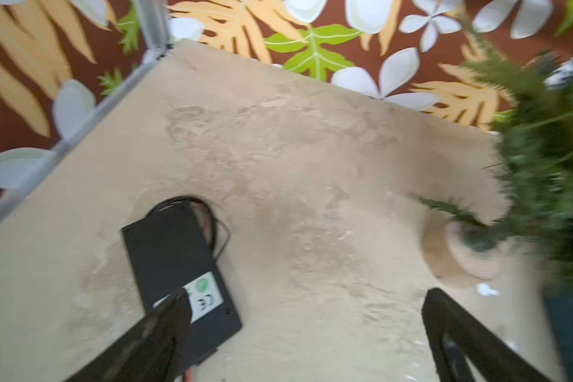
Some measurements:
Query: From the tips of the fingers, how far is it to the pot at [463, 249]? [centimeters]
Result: 26.5 centimeters
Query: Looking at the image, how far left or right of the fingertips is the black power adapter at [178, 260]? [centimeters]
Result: Left by 12.9 centimeters
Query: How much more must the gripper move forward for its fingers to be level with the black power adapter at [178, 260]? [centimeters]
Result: 11.1 centimeters
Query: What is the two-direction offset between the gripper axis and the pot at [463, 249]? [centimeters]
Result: Right by 18.4 centimeters, then down by 11.9 centimeters
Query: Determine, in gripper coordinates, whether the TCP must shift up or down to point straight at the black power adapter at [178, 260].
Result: Down
